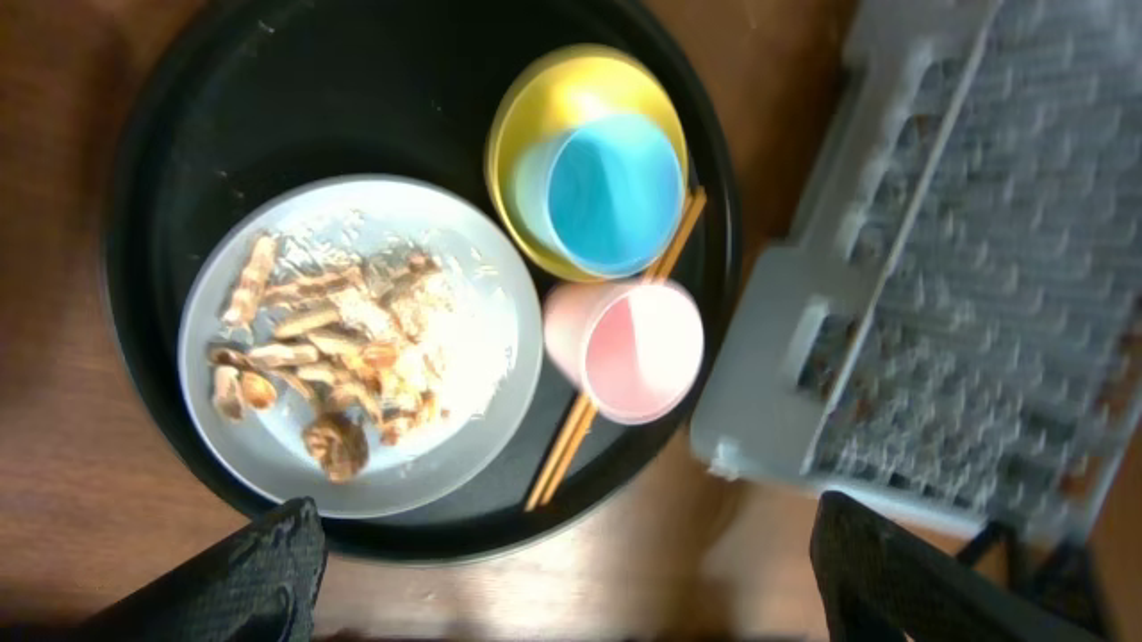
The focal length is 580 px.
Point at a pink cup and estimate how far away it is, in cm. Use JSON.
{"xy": [625, 339], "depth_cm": 32.9}
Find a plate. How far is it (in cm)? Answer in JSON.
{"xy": [359, 214], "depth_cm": 30.2}
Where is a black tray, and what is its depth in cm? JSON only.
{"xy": [307, 90], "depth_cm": 28.8}
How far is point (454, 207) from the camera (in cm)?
31.6
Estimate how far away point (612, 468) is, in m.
0.418
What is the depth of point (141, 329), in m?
0.269
